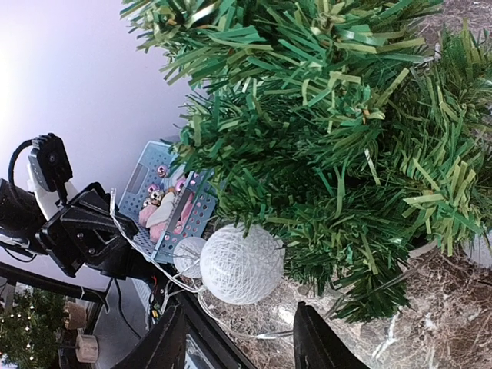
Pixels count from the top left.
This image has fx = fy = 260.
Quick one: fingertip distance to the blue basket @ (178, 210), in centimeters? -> 34.2 cm, roughly.
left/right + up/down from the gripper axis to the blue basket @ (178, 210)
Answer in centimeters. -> Move the gripper 10.0 cm left and 13.1 cm down.
